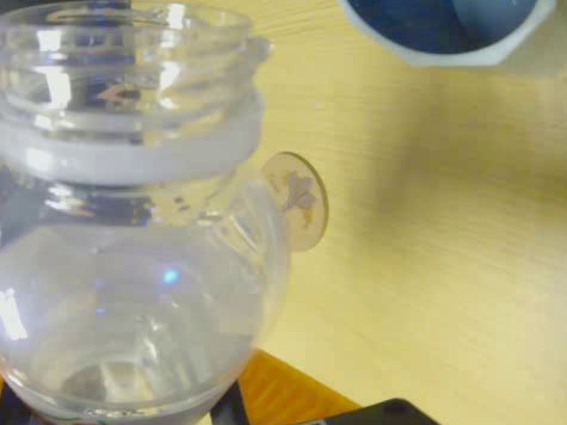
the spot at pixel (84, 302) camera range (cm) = 6.1
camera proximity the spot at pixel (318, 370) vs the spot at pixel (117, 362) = spot at pixel (117, 362)
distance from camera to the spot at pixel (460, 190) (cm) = 20.5
